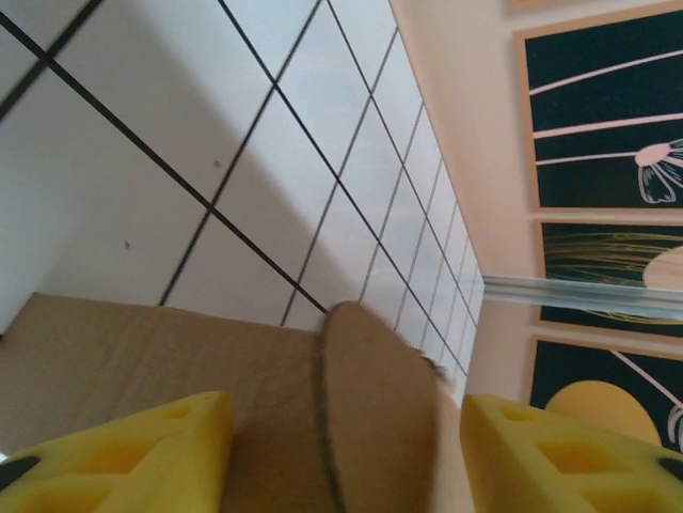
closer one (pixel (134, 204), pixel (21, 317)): pixel (21, 317)
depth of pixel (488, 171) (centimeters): 63.8
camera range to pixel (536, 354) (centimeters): 84.6
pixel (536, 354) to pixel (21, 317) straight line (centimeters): 87.7
